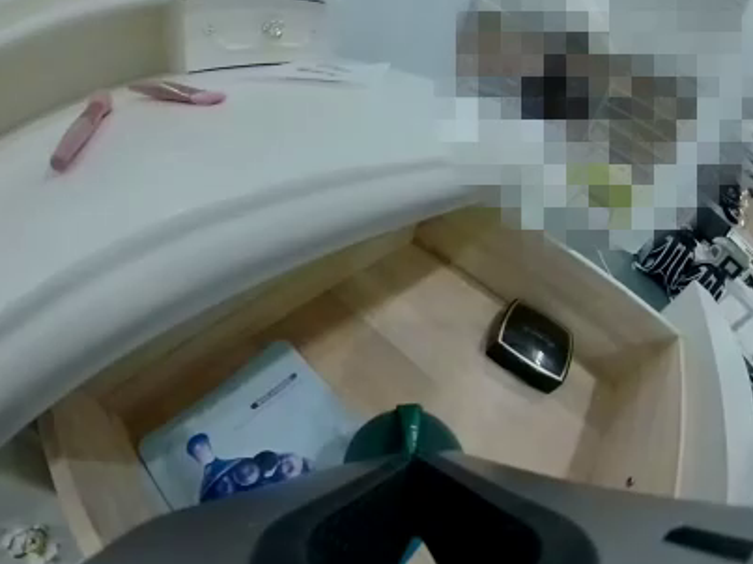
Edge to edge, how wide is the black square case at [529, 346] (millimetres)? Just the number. 73
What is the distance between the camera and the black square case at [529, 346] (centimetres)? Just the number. 21.4
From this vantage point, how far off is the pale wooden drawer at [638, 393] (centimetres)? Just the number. 18.8
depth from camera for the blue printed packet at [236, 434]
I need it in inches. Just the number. 5.5
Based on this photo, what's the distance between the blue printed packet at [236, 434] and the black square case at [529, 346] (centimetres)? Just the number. 21.3
